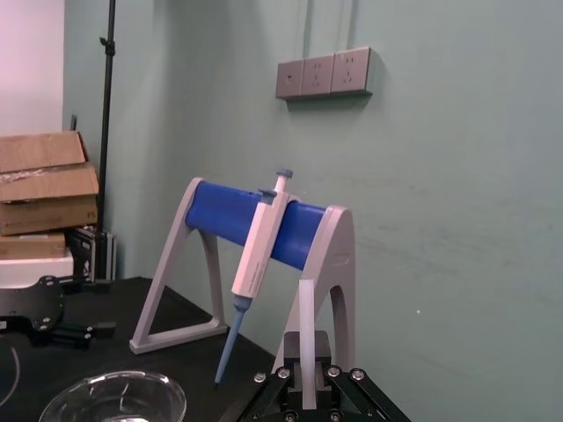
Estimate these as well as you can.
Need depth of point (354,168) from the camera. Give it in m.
Maybe 0.777 m.
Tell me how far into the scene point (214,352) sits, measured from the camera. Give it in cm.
About 55.6 cm from the camera.
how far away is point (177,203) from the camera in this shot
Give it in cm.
The camera is 129.0 cm from point (177,203).
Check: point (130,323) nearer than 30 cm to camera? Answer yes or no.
no
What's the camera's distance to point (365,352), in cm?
It's roughly 76.5 cm from the lens.
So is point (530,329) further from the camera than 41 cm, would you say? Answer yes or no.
yes
